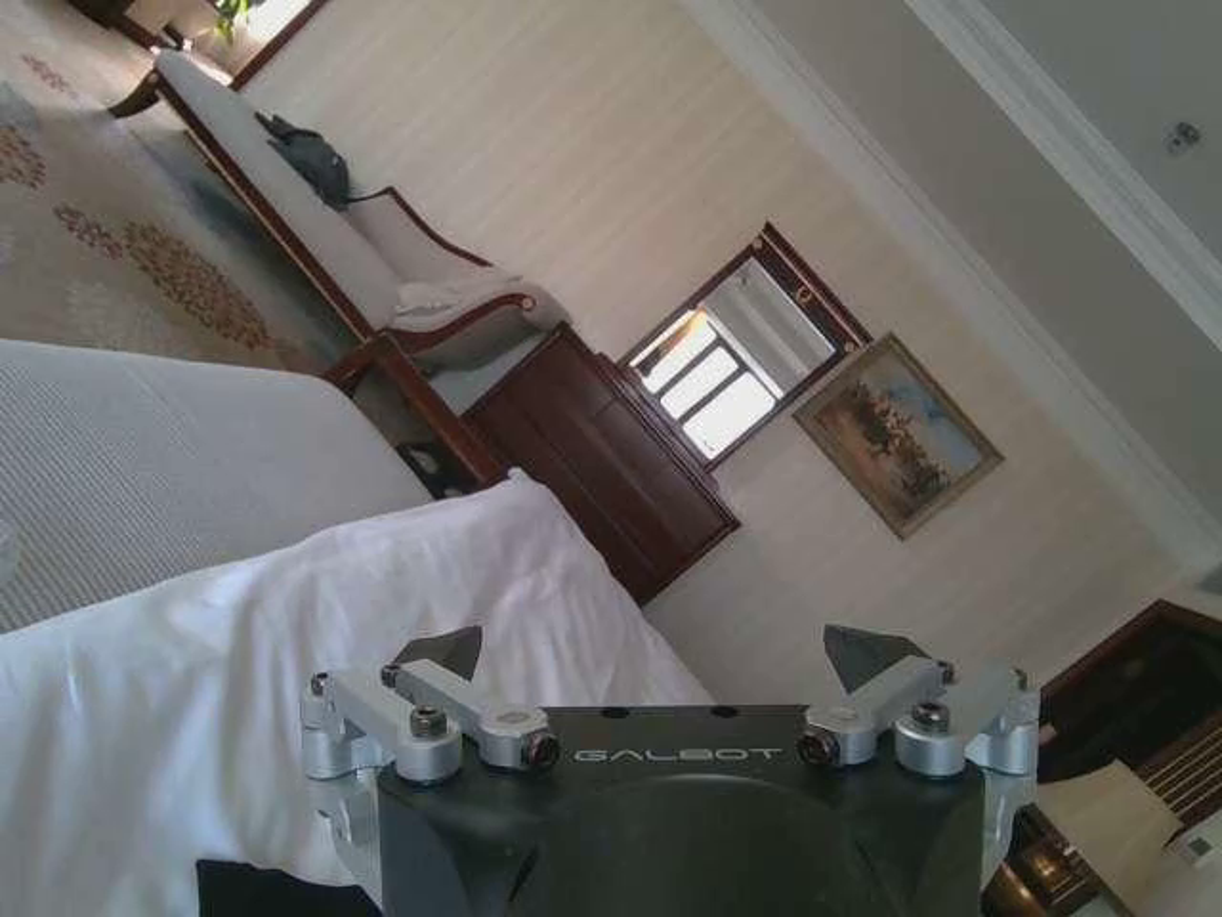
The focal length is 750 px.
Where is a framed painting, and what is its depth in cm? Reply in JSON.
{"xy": [884, 421], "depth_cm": 361.0}
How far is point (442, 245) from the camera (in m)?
3.684
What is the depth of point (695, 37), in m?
3.626
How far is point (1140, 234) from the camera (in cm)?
249.6
